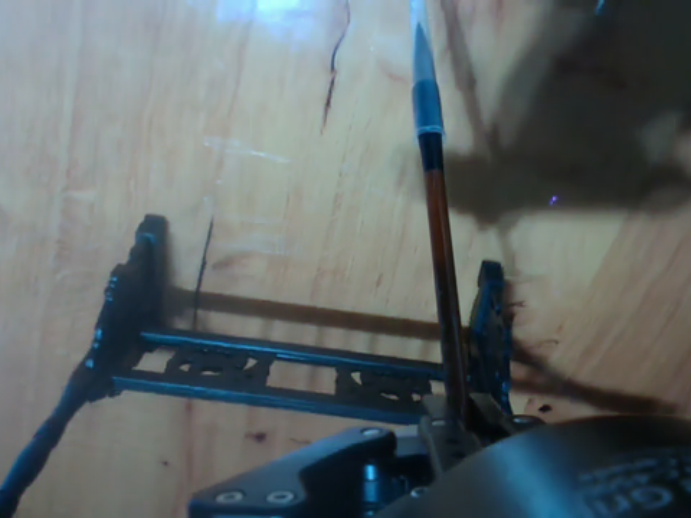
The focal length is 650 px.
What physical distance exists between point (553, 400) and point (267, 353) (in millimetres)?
243

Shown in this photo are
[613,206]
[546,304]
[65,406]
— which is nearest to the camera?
[65,406]

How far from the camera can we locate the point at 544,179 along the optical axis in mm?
437

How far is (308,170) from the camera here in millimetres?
442

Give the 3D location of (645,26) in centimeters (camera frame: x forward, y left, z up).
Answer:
(39.2, -18.0, 14.0)

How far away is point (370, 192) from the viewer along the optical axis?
1.465ft

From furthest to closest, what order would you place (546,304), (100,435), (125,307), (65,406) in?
(100,435), (546,304), (125,307), (65,406)

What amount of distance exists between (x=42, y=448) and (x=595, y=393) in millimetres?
395

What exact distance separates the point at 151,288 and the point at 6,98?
155 mm

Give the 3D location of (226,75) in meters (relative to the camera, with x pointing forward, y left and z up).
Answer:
(0.417, 0.076, 0.117)

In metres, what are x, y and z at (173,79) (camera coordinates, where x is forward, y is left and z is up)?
(0.420, 0.110, 0.115)

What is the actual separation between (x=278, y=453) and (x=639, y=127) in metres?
0.376

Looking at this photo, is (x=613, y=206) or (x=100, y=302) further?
(x=100, y=302)

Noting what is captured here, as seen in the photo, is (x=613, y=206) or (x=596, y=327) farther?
(x=596, y=327)

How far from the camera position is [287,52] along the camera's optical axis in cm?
40.9

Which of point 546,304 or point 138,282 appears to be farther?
point 546,304

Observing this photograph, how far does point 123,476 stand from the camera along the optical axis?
22.60 inches

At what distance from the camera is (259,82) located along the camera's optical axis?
41.8 cm

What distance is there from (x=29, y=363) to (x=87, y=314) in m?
0.072

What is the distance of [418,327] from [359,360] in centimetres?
8.8

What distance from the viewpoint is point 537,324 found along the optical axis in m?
0.487

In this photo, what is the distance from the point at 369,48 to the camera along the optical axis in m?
0.405

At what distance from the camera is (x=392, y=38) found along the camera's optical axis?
1.319 ft
